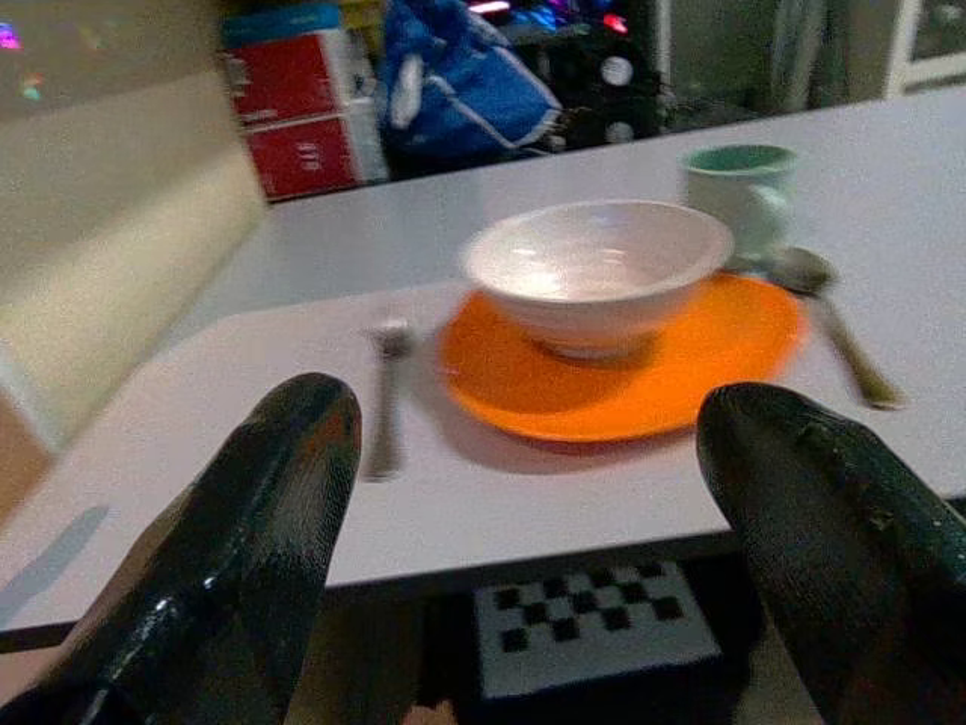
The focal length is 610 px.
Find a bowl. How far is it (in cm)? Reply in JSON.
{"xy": [592, 275], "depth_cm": 40.7}
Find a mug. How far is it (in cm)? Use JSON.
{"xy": [740, 185], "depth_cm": 41.0}
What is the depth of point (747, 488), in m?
0.086
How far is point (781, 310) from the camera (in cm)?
37.2
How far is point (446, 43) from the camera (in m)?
0.879
